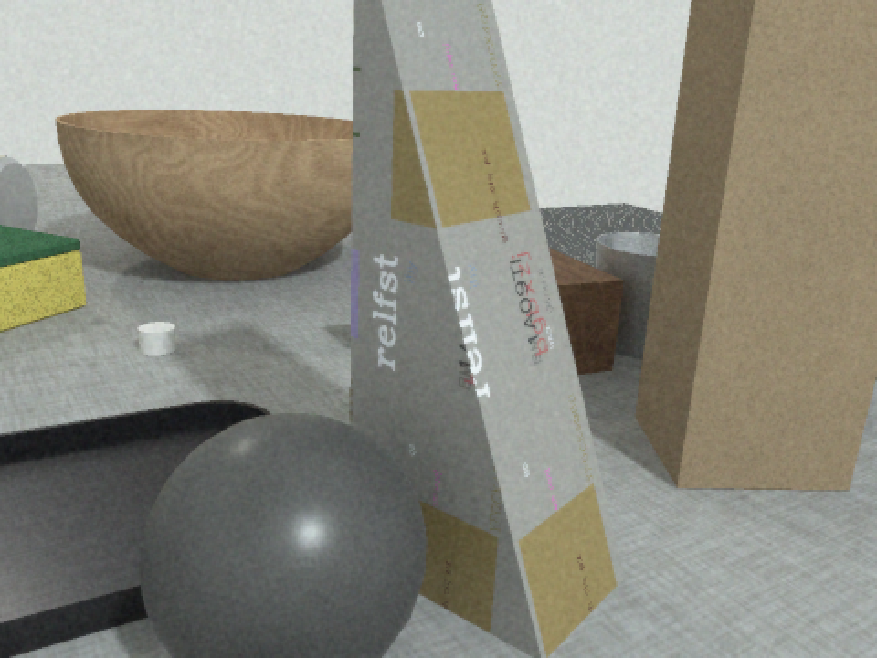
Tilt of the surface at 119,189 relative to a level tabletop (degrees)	73
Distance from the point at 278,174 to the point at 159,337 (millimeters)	121
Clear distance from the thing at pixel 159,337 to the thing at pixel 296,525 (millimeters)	200
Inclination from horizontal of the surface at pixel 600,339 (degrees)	90
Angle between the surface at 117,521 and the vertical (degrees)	90
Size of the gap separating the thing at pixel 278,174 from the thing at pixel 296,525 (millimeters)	271
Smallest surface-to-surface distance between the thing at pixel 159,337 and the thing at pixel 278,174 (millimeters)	80
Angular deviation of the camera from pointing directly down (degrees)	71
